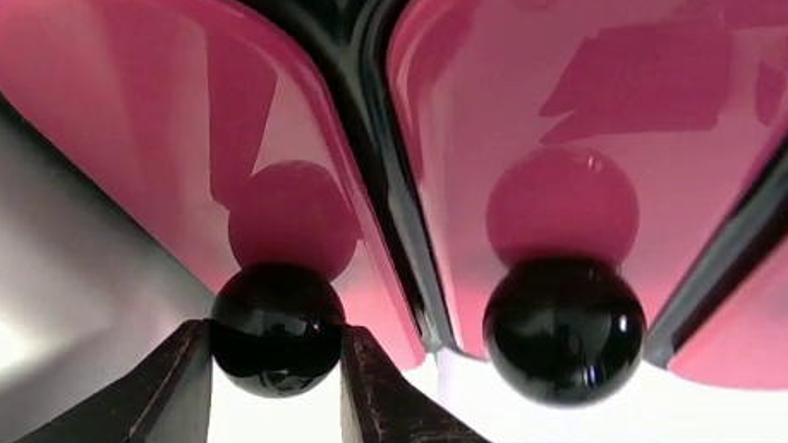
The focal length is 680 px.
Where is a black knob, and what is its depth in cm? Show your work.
Position in the image: (562, 316)
Opposite edges: (484, 331), (644, 331)
Apparent size = 644 - 484 = 160 px
Actual size ≈ 2.8 cm
Depth = focal length × actual size / apparent size = 680 × 2.8 / 160 = 11.9 cm
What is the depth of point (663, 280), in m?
0.130
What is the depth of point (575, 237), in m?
0.115
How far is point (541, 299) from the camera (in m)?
0.120
